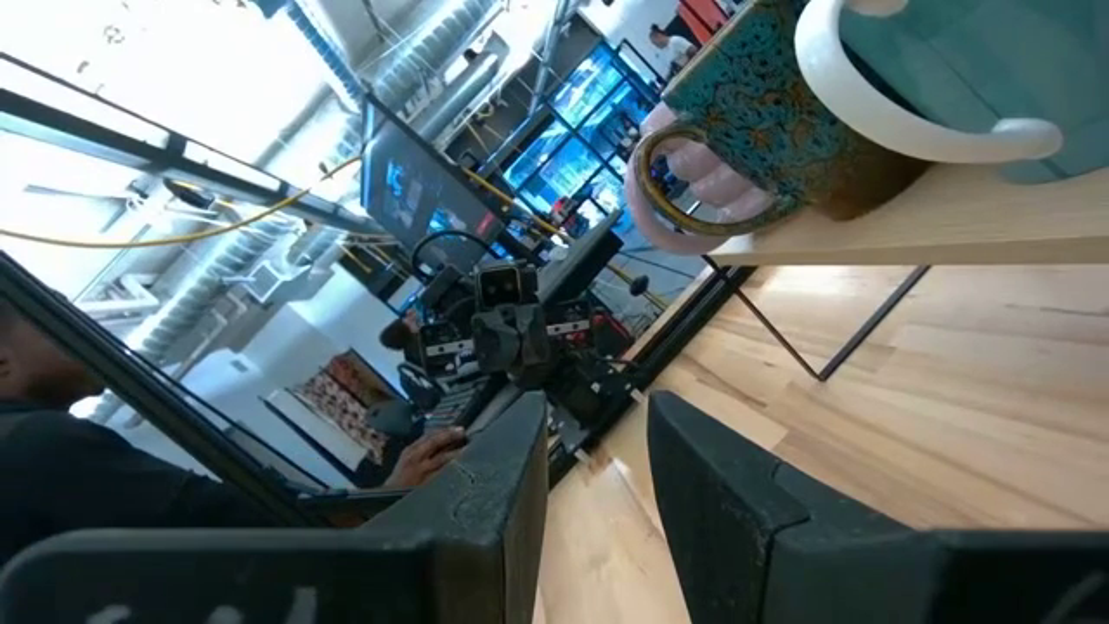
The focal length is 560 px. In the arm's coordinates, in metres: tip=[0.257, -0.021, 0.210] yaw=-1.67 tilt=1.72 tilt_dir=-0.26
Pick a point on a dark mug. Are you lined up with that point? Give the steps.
Dark mug: pixel (749, 110)
Where the gripper would land if lowered straight down: below the image
Gap right in the image ≈ 0.120 m
Gap up in the image ≈ 0.157 m
Image right, in the arm's axes = (cos(yaw), sin(yaw)) = (cos(-1.67), sin(-1.67)) = (-0.099, -0.995)
Image up, in the arm's axes = (-sin(yaw), cos(yaw)) = (0.995, -0.099)
Move = gap right · image right + gap up · image up = 0.120 · (-0.099, -0.995) + 0.157 · (0.995, -0.099) = (0.144, -0.135) m
New position = tip + move = (0.257, -0.021) + (0.144, -0.135) = (0.401, -0.156) m
Length of the move = √(0.144² + (-0.135)²) = 0.197 m
Lined up (within 0.02 m)? 0.197 ≥ 0.02, so no
